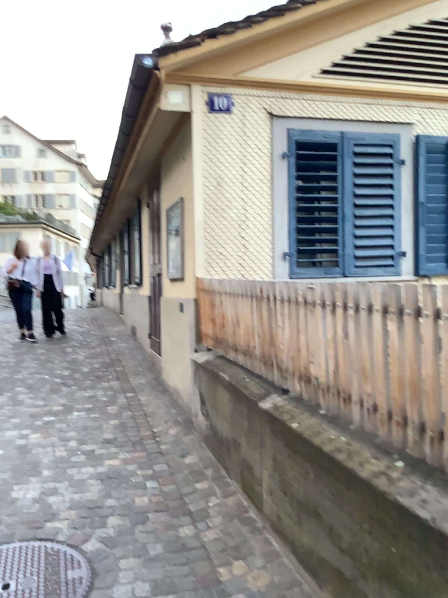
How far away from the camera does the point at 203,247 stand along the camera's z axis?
13.4 feet

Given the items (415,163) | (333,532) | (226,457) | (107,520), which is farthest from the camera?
(415,163)

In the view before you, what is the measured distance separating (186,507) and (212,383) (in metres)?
0.85

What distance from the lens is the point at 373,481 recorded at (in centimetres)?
161

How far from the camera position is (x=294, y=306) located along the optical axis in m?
2.33

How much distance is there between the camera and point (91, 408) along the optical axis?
14.7 feet

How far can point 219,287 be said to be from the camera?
319cm

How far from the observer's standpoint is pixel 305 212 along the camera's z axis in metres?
4.32

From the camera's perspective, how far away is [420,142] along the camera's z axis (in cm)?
446

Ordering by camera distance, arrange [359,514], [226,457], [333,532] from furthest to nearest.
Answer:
1. [226,457]
2. [333,532]
3. [359,514]

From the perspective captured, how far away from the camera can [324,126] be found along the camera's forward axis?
4316 mm

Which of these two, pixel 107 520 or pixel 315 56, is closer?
pixel 107 520

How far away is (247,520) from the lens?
2.59 meters

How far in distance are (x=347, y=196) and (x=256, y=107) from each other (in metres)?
1.11

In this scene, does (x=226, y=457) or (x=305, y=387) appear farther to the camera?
(x=226, y=457)

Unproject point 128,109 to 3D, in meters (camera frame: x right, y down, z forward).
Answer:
(-0.85, -1.64, 4.44)

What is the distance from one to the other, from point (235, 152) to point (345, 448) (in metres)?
2.94

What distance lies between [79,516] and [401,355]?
6.53 ft

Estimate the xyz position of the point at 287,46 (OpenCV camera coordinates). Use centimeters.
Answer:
(55, -210, 423)

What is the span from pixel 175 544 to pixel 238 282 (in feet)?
4.73

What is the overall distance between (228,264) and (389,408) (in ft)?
8.42

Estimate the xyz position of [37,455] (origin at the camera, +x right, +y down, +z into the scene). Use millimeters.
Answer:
(-1296, 1137, 3449)

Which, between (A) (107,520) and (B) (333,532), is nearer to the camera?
(B) (333,532)
